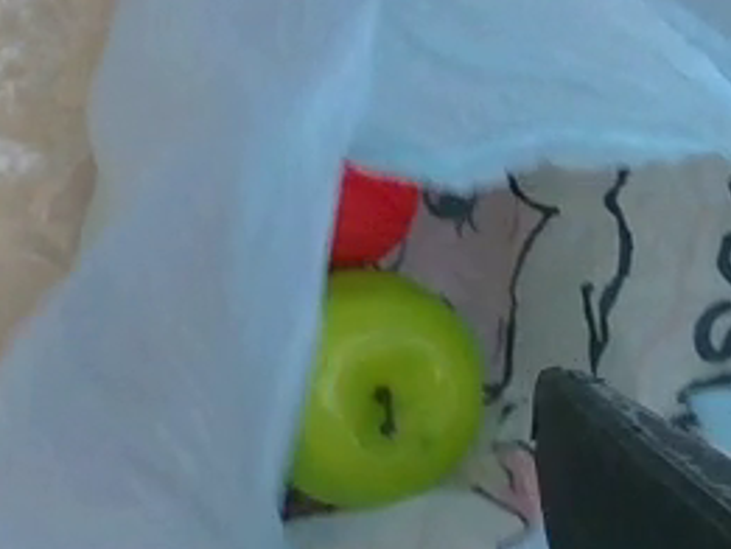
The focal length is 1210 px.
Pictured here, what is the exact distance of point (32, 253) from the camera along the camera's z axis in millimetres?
418

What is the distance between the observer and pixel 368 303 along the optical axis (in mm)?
391

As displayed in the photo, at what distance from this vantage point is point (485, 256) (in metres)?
0.42

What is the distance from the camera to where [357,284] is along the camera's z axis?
0.40 m

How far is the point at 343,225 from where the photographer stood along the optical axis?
400 millimetres

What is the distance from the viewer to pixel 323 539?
40.0cm
